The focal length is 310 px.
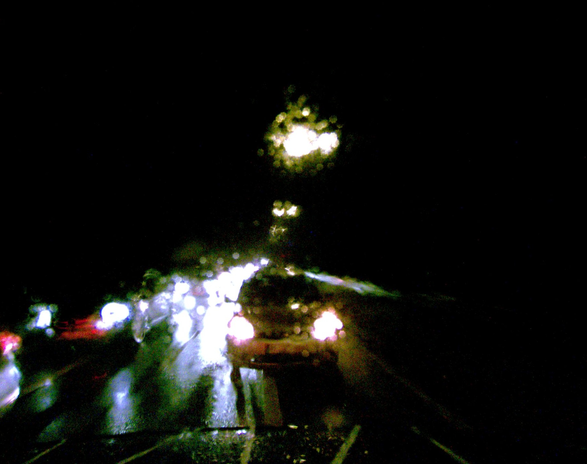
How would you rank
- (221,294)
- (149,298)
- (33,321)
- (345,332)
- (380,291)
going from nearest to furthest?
(33,321) → (149,298) → (345,332) → (380,291) → (221,294)

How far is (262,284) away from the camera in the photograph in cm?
557

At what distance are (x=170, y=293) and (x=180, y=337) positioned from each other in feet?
6.10

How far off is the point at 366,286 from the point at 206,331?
5640 millimetres

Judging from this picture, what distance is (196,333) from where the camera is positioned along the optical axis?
7406 mm

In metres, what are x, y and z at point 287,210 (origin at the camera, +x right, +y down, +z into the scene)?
(-1.02, -3.48, 52.87)

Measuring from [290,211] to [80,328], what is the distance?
158ft

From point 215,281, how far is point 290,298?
835cm

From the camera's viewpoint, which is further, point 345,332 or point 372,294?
point 372,294

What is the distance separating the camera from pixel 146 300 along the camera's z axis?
258 inches

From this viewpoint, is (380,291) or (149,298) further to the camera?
(380,291)

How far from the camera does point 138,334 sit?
232 inches

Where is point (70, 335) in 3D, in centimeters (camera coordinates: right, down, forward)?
(-399, 182, 499)

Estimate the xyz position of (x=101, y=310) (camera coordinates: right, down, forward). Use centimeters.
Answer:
(-356, 144, 530)

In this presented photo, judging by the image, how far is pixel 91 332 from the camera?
511 centimetres

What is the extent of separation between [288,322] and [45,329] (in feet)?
14.6

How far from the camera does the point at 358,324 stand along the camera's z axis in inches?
318

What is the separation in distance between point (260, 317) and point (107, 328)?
3141 millimetres

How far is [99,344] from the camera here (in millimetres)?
5046

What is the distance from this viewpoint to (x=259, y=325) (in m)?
4.29

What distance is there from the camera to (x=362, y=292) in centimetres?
1074

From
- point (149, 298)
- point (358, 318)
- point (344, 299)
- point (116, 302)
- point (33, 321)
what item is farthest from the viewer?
point (344, 299)
